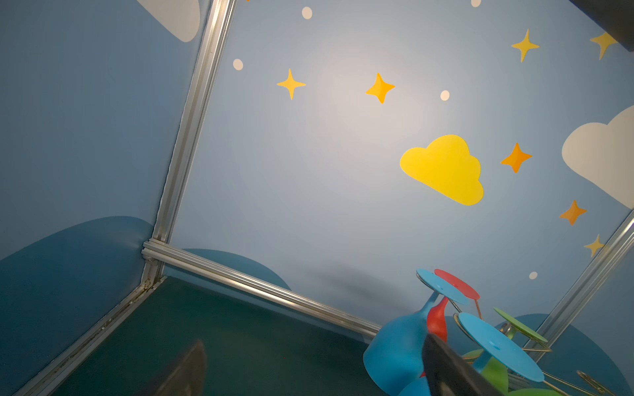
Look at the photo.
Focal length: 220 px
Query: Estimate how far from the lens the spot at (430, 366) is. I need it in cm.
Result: about 8.7 cm
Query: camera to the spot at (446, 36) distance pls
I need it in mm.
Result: about 482 mm
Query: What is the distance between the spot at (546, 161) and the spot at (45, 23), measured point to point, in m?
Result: about 0.937 m
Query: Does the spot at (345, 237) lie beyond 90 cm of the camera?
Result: no
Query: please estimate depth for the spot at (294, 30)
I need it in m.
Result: about 0.464 m
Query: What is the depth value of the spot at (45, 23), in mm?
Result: about 228 mm
